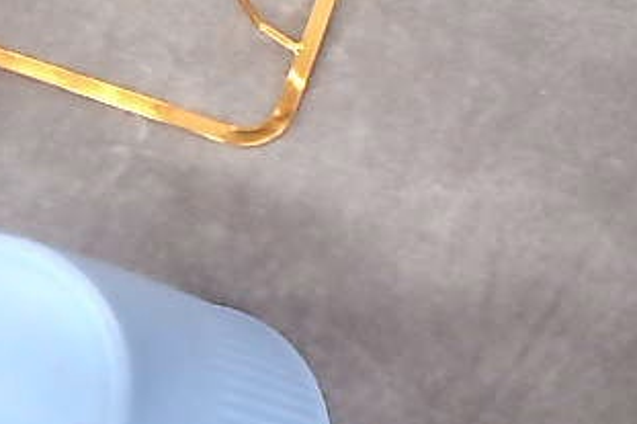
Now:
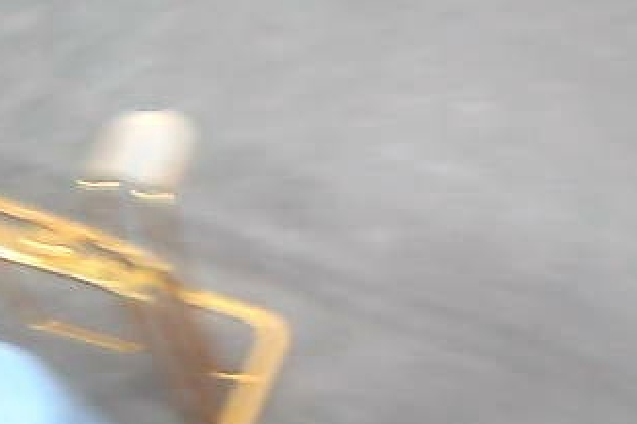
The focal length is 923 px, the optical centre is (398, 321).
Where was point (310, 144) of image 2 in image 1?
out of view
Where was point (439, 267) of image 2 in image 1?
out of view
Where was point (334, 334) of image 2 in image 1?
out of view
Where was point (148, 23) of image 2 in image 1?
out of view
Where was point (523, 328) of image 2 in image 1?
out of view
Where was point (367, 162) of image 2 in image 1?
out of view
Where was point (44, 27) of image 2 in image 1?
out of view
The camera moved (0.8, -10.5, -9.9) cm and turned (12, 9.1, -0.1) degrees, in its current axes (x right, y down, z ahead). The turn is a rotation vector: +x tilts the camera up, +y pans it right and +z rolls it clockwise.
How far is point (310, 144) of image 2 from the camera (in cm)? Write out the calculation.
Same point in image 1: out of view, so can't triangulate
Depth by eye ≈ 45.2 cm
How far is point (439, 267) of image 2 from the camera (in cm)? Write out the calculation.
Same point in image 1: out of view, so can't triangulate
Depth by eye ≈ 42.8 cm
